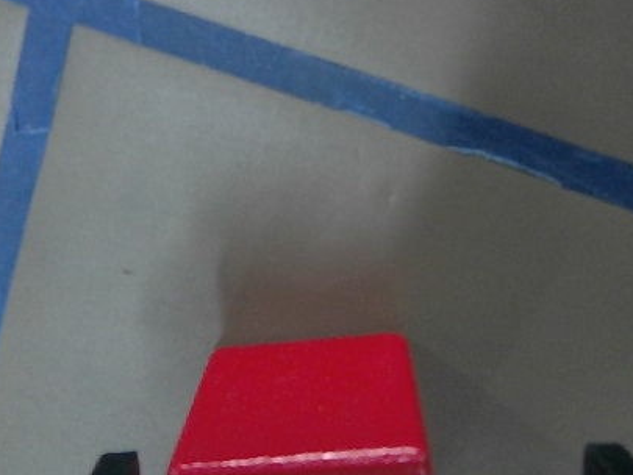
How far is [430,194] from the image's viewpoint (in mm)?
166

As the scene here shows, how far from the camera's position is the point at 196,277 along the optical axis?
6.86 inches

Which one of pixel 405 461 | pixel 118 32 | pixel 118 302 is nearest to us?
pixel 405 461

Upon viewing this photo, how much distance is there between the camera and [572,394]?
18.2cm

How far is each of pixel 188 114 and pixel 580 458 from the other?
0.13 meters

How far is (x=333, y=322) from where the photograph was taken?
17.7 cm

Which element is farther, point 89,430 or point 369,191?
point 89,430

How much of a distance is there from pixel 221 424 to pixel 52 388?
0.06 m

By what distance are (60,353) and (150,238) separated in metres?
0.04

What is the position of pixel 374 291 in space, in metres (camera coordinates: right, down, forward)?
(0.014, 0.013, 0.174)

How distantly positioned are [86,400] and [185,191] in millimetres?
62

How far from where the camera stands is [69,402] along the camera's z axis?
0.19 m

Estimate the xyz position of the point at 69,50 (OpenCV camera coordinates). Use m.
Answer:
(-0.055, -0.041, 0.158)

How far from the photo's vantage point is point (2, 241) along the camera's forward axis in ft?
0.57

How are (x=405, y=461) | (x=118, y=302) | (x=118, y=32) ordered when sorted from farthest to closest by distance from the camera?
(x=118, y=302) → (x=118, y=32) → (x=405, y=461)

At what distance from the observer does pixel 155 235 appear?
17.1cm

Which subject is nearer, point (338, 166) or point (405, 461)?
point (405, 461)

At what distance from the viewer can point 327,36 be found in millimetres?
156

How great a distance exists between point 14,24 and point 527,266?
0.13m

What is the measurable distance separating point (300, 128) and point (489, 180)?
0.146 ft

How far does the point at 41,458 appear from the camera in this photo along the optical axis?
19.2cm

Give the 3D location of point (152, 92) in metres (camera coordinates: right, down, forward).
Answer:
(-0.037, -0.032, 0.160)
